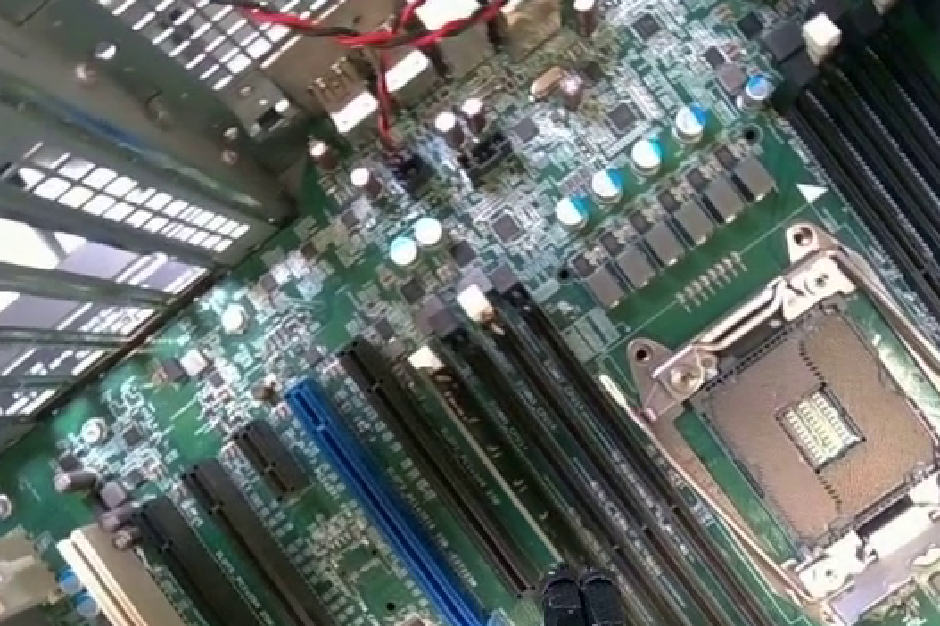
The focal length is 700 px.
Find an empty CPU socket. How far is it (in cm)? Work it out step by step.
Position in the image: (821, 421)
Endpoints: (760, 346), (882, 508)
Size in the image = √((882 − 760)² + (508 − 346)²) = 203 px
True size ≈ 5.8 cm
Distance = focal length × true size / size in the image = 700 × 5.8 / 203 = 20.0 cm
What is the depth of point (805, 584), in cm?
19.8
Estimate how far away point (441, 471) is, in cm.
20.1
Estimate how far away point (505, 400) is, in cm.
20.4
